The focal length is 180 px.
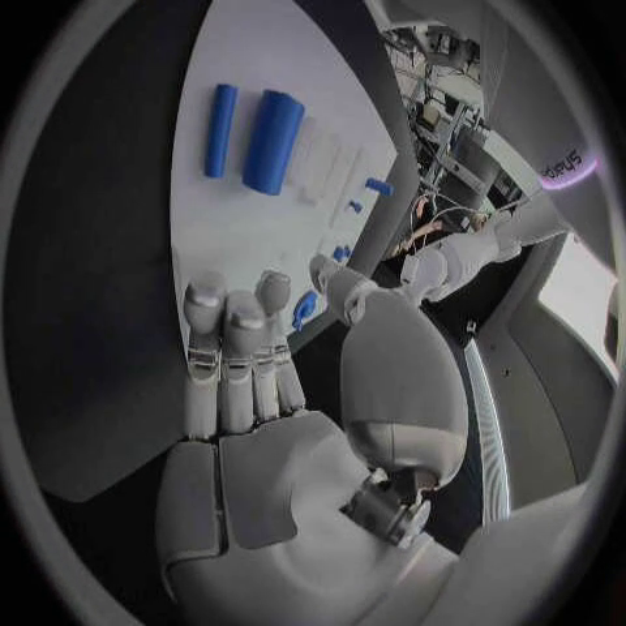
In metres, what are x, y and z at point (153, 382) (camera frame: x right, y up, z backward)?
(-0.183, -0.067, -0.153)

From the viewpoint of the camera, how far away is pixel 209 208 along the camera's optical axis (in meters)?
0.116

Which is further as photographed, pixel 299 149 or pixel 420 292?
pixel 420 292

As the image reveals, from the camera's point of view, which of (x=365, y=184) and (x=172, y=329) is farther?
(x=365, y=184)

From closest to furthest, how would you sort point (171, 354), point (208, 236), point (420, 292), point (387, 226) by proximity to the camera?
point (208, 236) → point (171, 354) → point (420, 292) → point (387, 226)

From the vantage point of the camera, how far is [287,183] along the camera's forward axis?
0.518 feet

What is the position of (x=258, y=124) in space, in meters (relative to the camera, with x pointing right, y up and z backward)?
(-0.034, 0.106, -0.094)

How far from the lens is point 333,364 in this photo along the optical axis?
1.041 metres

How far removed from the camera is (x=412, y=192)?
22.26 inches

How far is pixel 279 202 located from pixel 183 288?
0.116 meters

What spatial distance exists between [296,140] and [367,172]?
0.548ft

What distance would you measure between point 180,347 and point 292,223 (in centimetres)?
17.7

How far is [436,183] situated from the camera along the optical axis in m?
0.971

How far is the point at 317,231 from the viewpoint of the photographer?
0.249m

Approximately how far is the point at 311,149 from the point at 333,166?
47 millimetres

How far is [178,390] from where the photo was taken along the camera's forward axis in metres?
0.196

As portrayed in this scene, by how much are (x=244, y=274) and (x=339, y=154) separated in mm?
164

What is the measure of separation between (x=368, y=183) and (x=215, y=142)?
25.7 centimetres

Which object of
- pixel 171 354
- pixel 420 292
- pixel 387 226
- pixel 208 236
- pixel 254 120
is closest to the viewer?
pixel 254 120

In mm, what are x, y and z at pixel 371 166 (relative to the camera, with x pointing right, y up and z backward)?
(105, 195, -244)

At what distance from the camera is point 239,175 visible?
0.119 m

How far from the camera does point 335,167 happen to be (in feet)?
0.631

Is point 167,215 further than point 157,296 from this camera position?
No
